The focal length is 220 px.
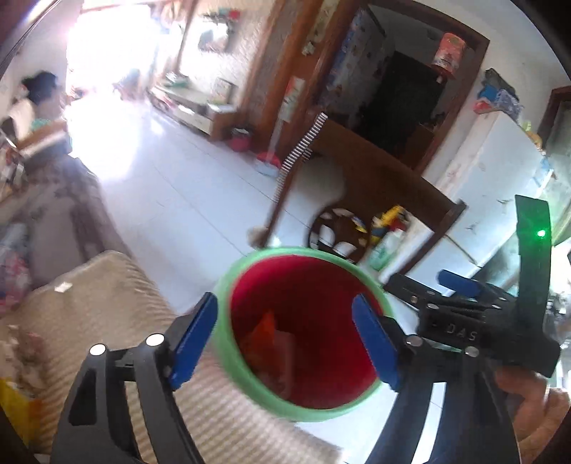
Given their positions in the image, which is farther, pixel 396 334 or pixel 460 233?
pixel 460 233

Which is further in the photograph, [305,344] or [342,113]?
[342,113]

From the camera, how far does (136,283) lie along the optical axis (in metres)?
0.252

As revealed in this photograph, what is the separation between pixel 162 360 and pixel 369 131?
385.2 centimetres

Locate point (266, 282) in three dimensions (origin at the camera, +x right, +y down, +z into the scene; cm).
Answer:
(-3.0, 6.3, 32.9)

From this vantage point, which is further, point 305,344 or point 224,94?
point 224,94

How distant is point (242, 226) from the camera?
1472 mm

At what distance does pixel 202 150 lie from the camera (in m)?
2.042

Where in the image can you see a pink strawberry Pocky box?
(281, 351)

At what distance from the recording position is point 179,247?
1186 mm

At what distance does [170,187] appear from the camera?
151.4cm

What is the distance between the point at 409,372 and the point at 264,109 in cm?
233.2

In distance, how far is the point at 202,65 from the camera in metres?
2.198

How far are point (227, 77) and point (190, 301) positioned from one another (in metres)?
2.597

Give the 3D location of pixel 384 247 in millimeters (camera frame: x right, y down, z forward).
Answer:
(739, 47, 1527)

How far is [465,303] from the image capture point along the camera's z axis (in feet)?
0.332

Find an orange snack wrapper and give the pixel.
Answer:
(266, 329)

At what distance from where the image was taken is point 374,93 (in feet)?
9.059

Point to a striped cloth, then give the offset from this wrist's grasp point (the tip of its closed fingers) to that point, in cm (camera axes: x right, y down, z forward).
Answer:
[106,303], offset (-23.3, 4.8, 7.6)

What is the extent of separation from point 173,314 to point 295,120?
2.076 meters
